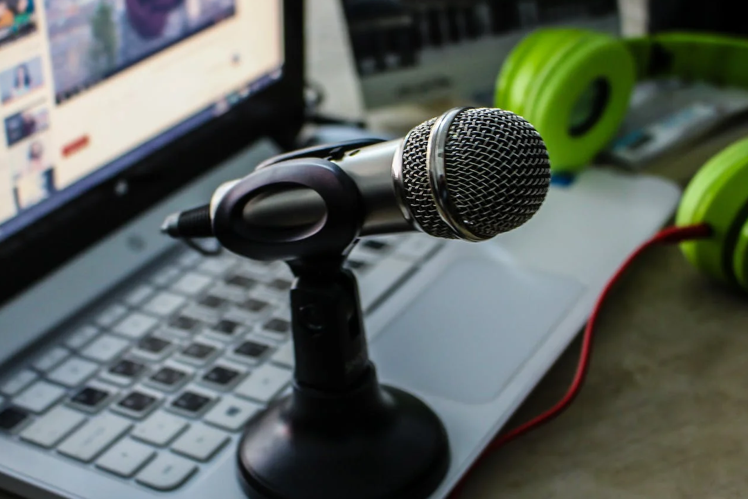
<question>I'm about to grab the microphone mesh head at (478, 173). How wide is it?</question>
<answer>52 millimeters.</answer>
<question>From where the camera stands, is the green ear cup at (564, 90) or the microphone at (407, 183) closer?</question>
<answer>The microphone.</answer>
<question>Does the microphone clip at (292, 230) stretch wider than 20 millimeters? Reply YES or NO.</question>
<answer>YES.</answer>
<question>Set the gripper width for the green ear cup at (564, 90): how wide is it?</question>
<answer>78 millimeters.</answer>
